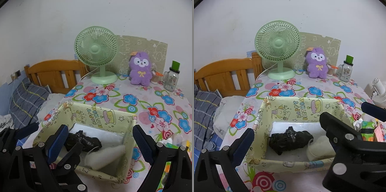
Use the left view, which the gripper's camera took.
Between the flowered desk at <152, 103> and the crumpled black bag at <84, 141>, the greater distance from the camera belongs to the flowered desk.
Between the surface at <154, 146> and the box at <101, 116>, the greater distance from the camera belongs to the box at <101, 116>.
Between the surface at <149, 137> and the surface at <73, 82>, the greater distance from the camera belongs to the surface at <73, 82>.
